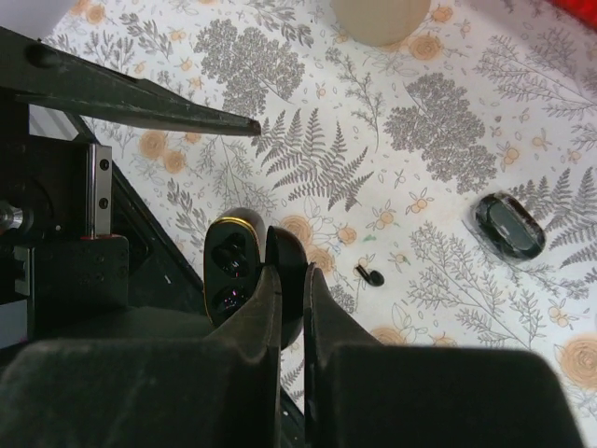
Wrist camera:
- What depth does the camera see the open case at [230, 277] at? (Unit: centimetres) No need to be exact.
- 15 cm from the camera.
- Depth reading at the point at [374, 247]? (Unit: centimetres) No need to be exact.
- Its depth is about 37 cm.
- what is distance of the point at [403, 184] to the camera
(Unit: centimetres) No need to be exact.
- Close to 37 cm.
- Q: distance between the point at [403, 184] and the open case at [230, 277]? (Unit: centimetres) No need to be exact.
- Looks like 26 cm.
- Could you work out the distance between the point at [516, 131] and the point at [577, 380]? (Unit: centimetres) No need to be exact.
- Roughly 23 cm.
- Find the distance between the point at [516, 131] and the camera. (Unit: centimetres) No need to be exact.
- Maybe 35 cm.
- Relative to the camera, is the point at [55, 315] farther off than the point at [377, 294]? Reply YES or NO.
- NO
